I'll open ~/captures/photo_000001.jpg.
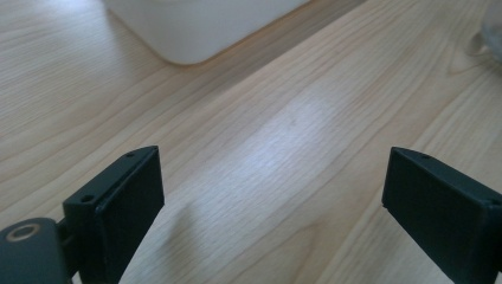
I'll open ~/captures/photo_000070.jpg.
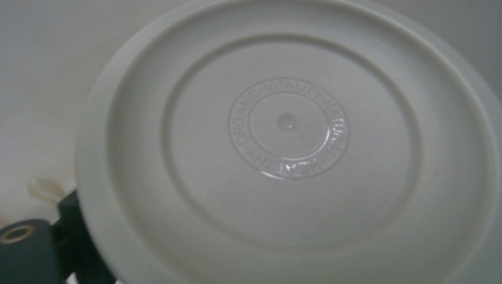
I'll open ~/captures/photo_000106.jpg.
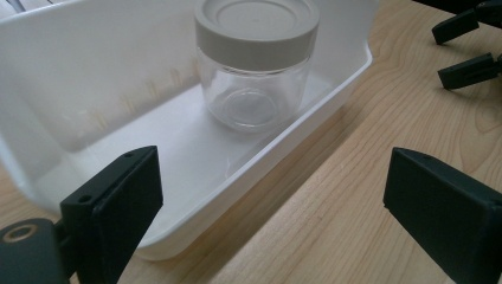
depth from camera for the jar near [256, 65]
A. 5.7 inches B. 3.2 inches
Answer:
A
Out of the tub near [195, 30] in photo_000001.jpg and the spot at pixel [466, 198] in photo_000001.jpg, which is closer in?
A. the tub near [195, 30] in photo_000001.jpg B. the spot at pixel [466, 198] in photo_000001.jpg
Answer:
B
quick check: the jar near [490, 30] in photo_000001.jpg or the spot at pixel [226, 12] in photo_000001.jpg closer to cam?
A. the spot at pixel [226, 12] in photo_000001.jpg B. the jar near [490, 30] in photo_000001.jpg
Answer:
A
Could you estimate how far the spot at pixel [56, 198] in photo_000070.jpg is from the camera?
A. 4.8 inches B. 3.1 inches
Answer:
A
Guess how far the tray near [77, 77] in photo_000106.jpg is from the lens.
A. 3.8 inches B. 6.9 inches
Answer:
B
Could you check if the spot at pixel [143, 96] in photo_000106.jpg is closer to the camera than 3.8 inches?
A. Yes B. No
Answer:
B
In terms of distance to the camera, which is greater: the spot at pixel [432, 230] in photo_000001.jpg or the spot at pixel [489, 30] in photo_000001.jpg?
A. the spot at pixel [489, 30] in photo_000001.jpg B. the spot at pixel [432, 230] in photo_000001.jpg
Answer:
A
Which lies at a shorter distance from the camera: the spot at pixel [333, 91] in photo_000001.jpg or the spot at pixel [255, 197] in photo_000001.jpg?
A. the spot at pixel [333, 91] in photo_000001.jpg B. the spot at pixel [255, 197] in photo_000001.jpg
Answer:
B
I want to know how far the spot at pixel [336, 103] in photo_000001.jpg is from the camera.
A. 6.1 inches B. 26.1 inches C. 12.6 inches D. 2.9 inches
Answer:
A
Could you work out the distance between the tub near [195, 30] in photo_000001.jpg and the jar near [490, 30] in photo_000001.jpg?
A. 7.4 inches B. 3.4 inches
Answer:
A
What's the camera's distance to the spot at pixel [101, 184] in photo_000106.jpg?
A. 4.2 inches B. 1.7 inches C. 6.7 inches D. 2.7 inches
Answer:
D
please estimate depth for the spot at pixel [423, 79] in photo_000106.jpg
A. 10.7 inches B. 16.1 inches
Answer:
A
